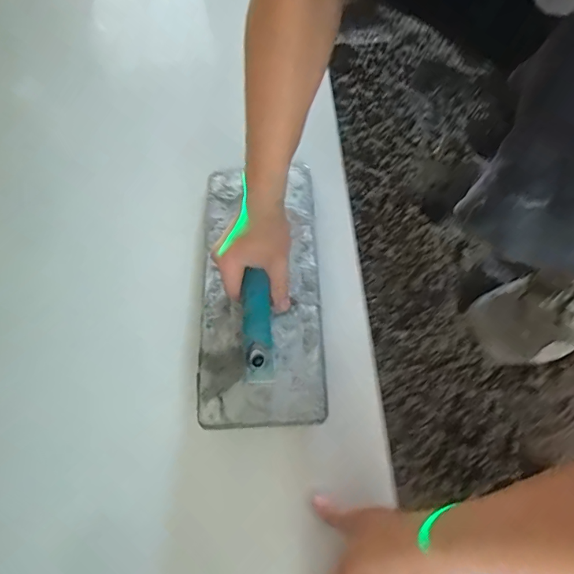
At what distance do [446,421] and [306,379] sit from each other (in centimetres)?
16.7

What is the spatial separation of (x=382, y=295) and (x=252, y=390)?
0.204 metres

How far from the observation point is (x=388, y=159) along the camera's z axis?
0.575 metres

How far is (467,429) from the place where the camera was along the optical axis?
45.0 cm

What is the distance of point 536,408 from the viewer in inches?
19.15

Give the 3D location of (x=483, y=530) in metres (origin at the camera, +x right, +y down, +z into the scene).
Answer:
(0.138, 0.171, 0.283)

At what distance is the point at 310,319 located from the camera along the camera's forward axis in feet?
1.557

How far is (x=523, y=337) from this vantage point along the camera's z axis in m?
0.481

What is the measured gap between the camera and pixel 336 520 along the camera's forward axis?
404 mm

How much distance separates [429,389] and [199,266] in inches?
12.42

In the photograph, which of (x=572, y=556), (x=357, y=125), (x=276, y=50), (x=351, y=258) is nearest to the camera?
(x=572, y=556)

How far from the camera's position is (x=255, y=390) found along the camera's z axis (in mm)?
442

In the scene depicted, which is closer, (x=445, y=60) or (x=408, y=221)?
(x=408, y=221)

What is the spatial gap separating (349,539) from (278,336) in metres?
0.212

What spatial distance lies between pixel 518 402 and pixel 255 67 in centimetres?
47.1

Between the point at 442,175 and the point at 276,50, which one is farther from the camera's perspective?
the point at 442,175

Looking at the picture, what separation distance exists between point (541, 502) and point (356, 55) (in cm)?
64.8

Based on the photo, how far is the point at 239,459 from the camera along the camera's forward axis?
0.558 m

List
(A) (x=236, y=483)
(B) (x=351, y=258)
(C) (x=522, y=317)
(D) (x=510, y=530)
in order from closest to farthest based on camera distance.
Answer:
(D) (x=510, y=530) → (C) (x=522, y=317) → (A) (x=236, y=483) → (B) (x=351, y=258)

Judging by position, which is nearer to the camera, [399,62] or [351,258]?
[399,62]

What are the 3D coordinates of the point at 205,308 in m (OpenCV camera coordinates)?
(-0.098, 0.027, 0.487)

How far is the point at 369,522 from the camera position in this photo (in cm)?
37.7

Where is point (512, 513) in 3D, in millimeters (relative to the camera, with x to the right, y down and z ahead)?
(155, 155, 278)
